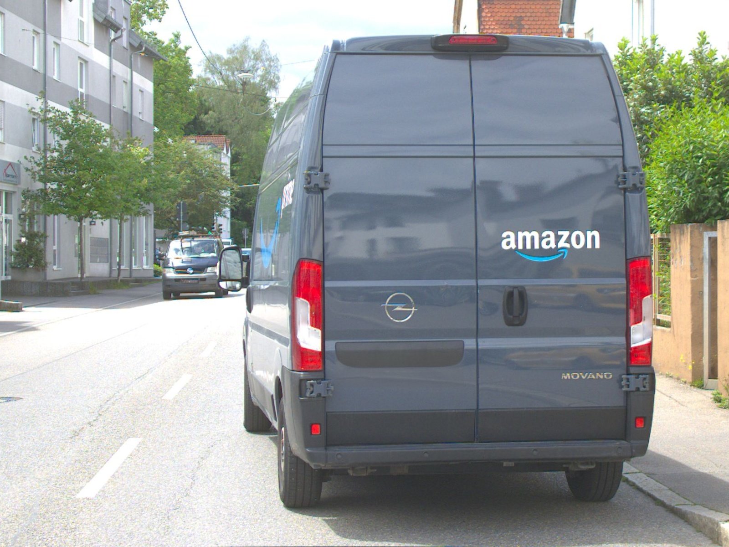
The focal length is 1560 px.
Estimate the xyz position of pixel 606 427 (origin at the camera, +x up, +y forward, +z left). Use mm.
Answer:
(-811, 8308, -1281)

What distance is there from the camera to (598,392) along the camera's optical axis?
27.2 feet

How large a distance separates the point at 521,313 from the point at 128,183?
45442mm

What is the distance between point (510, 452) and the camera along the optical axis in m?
8.24

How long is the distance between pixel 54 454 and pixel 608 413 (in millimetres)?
5096

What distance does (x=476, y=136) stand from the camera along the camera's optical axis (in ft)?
27.0

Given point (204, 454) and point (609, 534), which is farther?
point (204, 454)

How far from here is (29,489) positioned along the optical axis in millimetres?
10058

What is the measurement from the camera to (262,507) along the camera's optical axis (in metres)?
9.45

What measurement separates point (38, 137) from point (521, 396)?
4720 cm

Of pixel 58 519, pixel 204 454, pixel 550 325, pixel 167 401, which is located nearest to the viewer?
pixel 550 325

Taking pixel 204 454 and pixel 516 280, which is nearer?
pixel 516 280

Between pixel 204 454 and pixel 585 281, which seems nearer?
pixel 585 281

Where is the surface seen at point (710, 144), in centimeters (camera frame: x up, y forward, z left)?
(128, 1563, -345)

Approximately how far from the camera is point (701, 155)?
15.6 meters

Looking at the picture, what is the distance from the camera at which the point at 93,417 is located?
14099 mm

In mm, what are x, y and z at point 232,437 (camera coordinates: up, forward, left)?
(-1333, 12781, 1079)

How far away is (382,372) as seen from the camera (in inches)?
325

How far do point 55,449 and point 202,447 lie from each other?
1.15m

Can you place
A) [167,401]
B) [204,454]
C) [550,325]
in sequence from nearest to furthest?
[550,325], [204,454], [167,401]

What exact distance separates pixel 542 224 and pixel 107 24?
57.7 m

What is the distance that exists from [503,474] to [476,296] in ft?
4.69

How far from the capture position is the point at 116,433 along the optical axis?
13.1 meters
